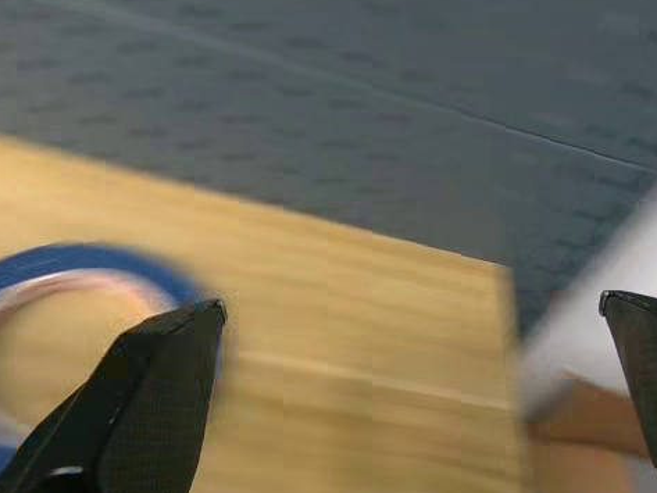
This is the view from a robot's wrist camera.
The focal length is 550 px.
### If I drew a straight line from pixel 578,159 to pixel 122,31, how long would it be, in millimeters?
About 262 millimeters, straight-line.

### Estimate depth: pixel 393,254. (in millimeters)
Roughly 348 millimeters from the viewpoint.

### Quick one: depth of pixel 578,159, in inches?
About 12.3 inches.

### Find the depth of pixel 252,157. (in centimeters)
Its depth is about 34.5 centimeters.

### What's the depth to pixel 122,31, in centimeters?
29.6 centimeters or so.

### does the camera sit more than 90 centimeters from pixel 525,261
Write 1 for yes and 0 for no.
0

